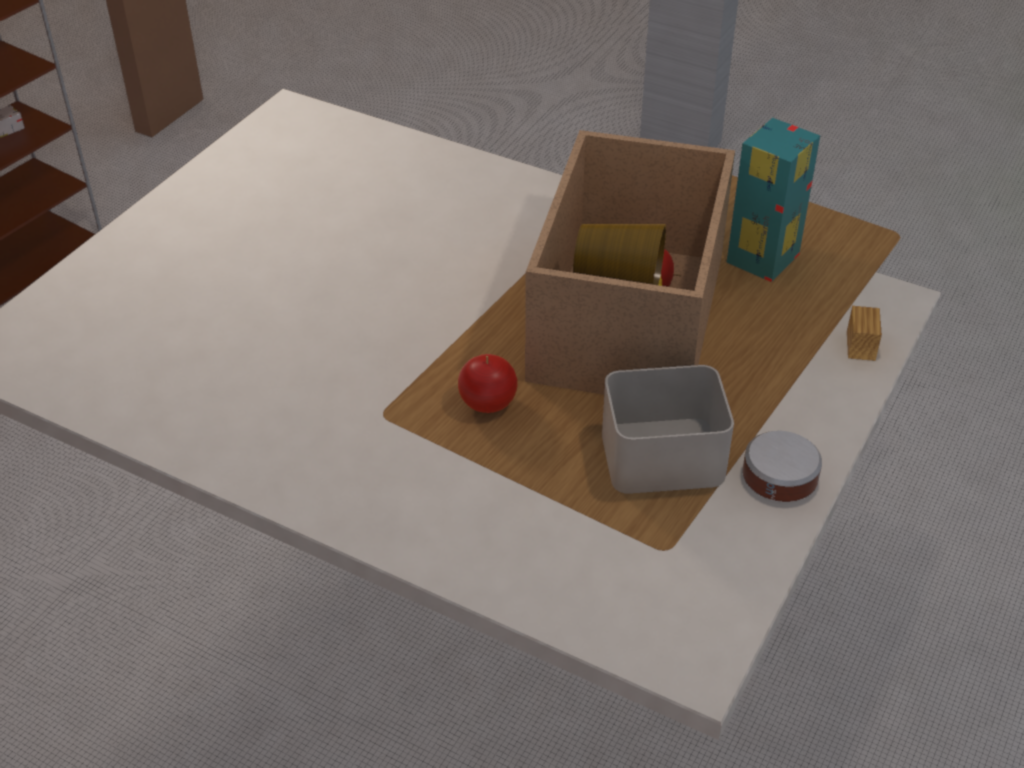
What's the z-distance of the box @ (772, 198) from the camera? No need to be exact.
about 171 cm
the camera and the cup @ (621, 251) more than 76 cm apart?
yes
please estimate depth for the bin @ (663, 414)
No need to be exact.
about 159 cm
